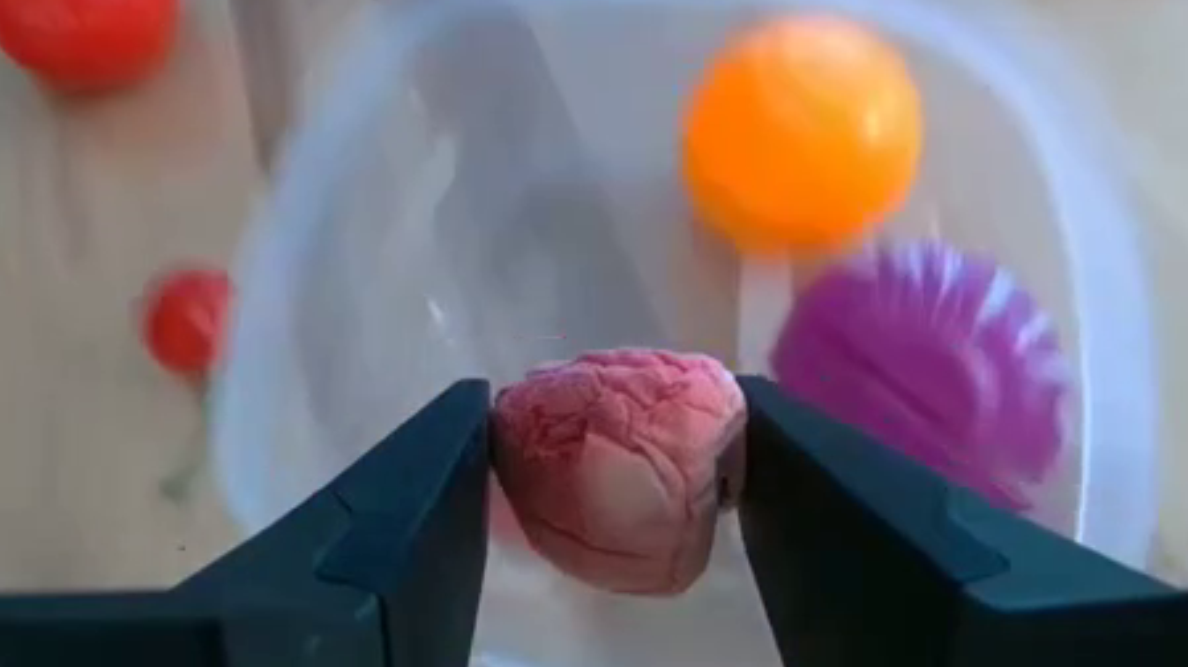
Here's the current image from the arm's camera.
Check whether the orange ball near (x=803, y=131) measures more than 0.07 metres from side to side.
No
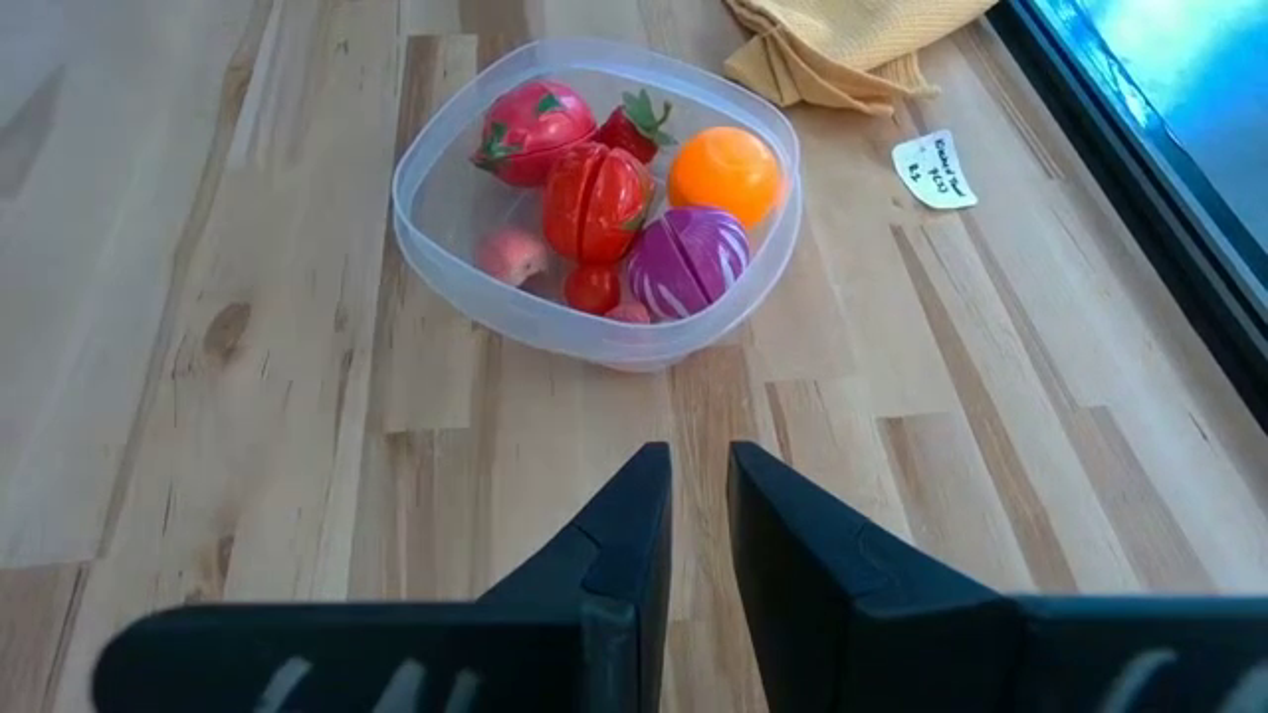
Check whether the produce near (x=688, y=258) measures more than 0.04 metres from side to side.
Yes
